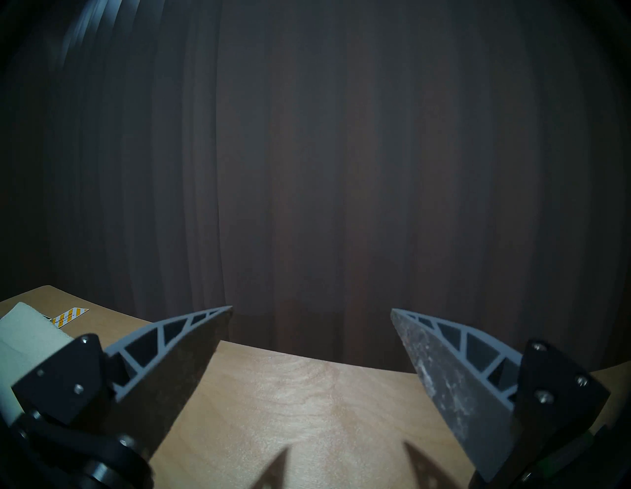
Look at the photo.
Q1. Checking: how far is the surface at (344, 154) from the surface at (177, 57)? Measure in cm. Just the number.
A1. 78.8

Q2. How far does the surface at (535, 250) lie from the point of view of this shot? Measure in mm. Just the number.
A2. 576

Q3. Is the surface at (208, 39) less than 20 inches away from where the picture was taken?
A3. No.

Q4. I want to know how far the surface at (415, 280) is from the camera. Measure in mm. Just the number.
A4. 705

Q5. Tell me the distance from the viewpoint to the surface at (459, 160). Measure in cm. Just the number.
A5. 60.2

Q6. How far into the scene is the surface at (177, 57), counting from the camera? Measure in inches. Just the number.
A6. 31.6

